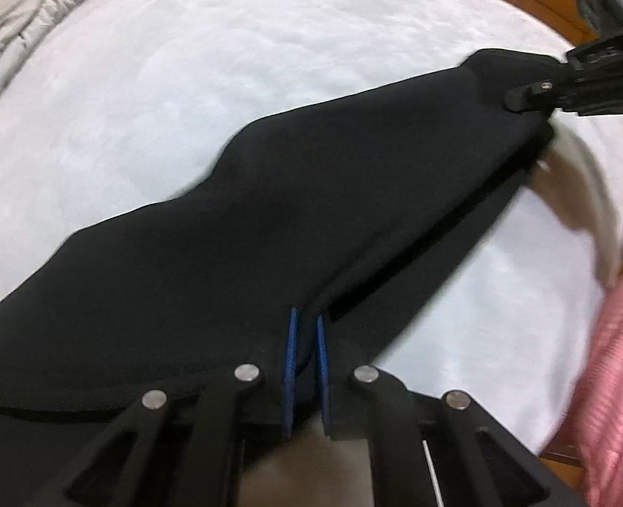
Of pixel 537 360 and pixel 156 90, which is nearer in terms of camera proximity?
pixel 537 360

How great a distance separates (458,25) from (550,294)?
0.49m

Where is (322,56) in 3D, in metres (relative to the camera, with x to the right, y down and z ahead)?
(0.014, -0.238, 0.307)

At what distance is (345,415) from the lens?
72 mm

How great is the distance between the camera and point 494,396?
15.6 cm

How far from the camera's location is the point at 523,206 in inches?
8.56

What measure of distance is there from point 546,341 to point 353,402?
0.19m

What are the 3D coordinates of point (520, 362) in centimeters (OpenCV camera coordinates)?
(15.0, 7.7, 16.5)

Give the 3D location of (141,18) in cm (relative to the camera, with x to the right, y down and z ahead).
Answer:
(-39.8, -55.7, 45.5)

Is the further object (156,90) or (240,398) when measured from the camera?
(156,90)

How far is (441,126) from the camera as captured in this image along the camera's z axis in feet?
0.58

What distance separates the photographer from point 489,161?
170 mm

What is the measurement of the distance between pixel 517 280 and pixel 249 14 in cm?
54.3

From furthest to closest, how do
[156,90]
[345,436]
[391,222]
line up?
[156,90] > [391,222] > [345,436]

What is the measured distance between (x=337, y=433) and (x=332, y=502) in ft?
0.38

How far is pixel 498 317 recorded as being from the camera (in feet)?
0.59

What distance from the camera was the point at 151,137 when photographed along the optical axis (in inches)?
10.22

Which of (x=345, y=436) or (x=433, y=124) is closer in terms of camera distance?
(x=345, y=436)

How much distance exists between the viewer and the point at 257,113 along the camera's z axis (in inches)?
10.42

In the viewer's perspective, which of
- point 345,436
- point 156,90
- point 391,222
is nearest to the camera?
point 345,436

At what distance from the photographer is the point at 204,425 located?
61 mm

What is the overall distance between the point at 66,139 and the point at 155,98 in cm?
14.1

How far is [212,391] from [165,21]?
2.201ft
